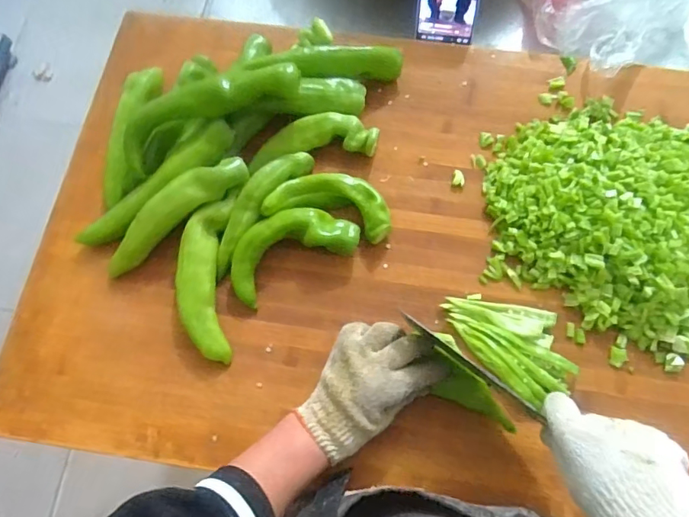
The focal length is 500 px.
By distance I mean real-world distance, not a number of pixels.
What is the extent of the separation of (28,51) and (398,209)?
1694mm

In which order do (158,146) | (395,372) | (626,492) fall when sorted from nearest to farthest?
(626,492), (395,372), (158,146)

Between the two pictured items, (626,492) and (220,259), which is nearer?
(626,492)

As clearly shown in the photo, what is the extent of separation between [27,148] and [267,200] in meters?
1.543

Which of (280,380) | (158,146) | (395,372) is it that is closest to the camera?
(395,372)

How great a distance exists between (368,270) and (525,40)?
41.0 cm

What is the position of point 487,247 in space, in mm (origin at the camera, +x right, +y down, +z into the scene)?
(162, -12, 556)

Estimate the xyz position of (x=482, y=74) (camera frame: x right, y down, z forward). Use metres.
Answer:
(0.175, -0.234, 0.625)

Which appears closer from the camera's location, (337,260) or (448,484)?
(448,484)

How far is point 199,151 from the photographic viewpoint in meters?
0.575

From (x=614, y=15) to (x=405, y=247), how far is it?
0.406m

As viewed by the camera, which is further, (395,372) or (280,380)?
(280,380)

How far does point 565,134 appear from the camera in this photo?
22.18 inches

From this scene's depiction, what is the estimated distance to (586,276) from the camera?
0.517 meters

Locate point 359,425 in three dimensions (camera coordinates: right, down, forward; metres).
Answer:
(0.014, 0.153, 0.456)

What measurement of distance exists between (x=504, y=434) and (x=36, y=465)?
4.322 ft

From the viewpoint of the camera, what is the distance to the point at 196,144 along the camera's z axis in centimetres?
57.4

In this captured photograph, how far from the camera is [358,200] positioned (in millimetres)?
554

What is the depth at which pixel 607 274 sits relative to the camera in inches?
20.22

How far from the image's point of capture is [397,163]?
0.600 metres

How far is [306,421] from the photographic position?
1.540ft

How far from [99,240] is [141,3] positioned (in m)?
1.493

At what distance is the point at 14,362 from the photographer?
567mm
